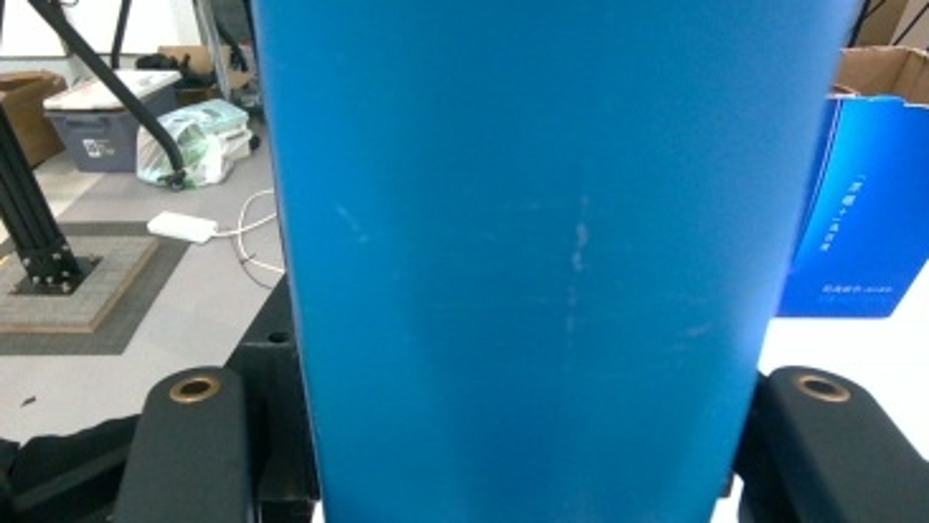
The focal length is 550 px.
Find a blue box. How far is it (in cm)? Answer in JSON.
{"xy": [884, 186], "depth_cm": 32.9}
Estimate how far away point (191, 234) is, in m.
1.74
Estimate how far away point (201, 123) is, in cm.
202.1
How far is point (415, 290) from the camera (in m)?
0.05
